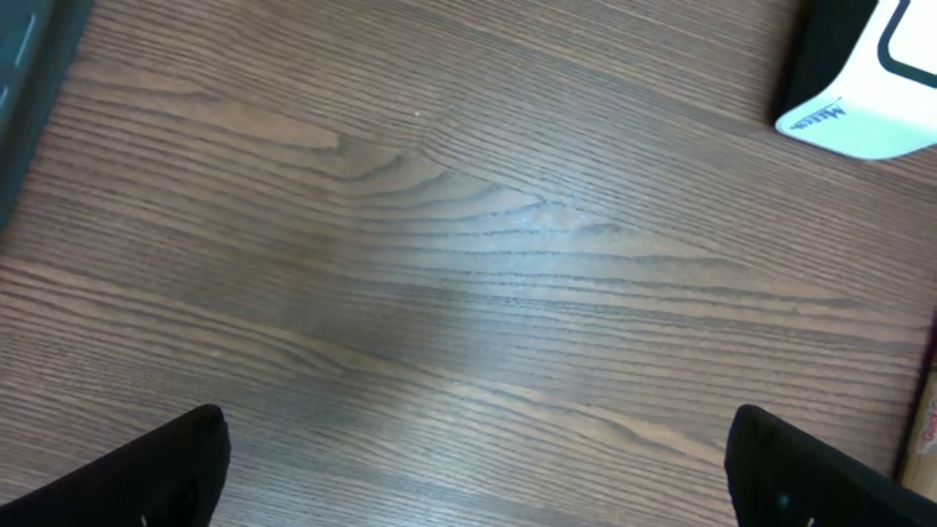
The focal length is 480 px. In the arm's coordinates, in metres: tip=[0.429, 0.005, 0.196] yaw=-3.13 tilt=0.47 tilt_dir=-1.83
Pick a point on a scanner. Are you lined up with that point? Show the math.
Scanner: at (864, 103)
Going straight down, the gripper lands at: (424, 318)
Offset right in the image ~ 0.247 m
Offset up in the image ~ 0.127 m
Image right, in the arm's axes = (cos(yaw), sin(yaw)) = (cos(-3.13), sin(-3.13)) = (-1.000, -0.012)
Image up, in the arm's axes = (-sin(yaw), cos(yaw)) = (0.012, -1.000)
Move = offset right * image right + offset up * image up = 0.247 * (-1.000, -0.012) + 0.127 * (0.012, -1.000) = (-0.245, -0.130) m
Goal = tip + move = (0.429, 0.005) + (-0.245, -0.130) = (0.184, -0.125) m
Length of the move = sqrt((-0.245)**2 + (-0.130)**2) = 0.277 m
Lined up (within 0.02 m)? 0.277 >= 0.02, so no
